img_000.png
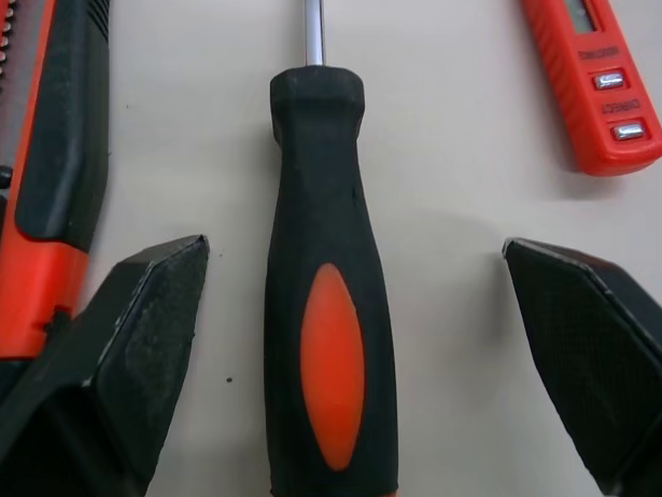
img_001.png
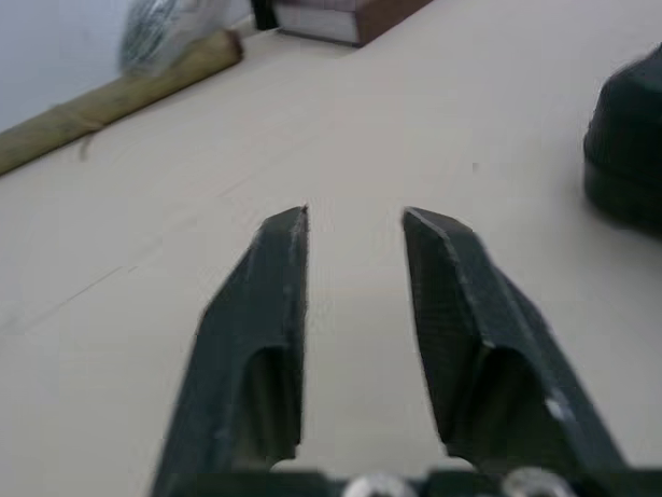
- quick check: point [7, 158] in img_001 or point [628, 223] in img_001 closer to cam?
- point [628, 223] in img_001
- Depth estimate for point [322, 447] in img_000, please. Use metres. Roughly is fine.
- 0.07 m
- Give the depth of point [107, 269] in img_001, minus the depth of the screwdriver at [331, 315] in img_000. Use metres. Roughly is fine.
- 0.16 m
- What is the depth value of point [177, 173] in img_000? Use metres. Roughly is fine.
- 0.11 m
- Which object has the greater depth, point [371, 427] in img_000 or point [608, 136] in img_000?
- point [608, 136] in img_000
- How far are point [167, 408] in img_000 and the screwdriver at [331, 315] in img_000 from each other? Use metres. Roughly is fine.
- 0.03 m
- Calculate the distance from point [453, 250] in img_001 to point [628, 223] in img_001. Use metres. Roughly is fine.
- 0.13 m
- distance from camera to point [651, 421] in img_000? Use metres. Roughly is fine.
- 0.06 m
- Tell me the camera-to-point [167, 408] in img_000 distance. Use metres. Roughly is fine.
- 0.07 m
